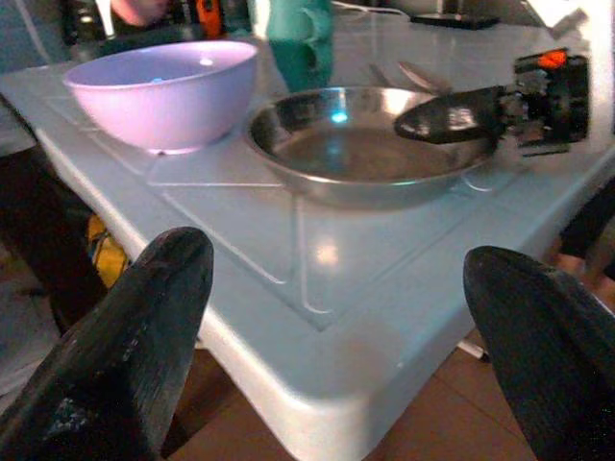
In terms of distance to the camera, between pixel 198,246 and pixel 392,365 the larger belongs to pixel 392,365.
The distance from the camera to pixel 239,316 is 16.8 centimeters.
The estimated depth of pixel 230,347 from the camera is 16.3 centimeters.
Of the two, pixel 248,389 and pixel 153,186, the one nearest the camera is pixel 248,389.
From where the picture was taken, pixel 109,198 is about 26.4 centimeters away.
The direct distance between pixel 239,316 and pixel 109,198 works out to 15.4 centimeters.
